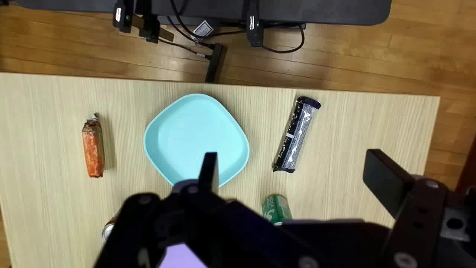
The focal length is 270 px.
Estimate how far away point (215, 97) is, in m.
0.533
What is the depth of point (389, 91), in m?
1.228
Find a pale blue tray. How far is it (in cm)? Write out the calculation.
Pixel: (194, 128)
Edge pixels: (161, 173), (231, 116)
Apparent size = sqrt((231 - 161)^2 + (173 - 116)^2) = 90 px
Physical size: about 18.3 cm
Depth = focal length * physical size / apparent size = 270 * 18.3 / 90 = 54.9 cm
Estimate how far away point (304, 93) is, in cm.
52.4
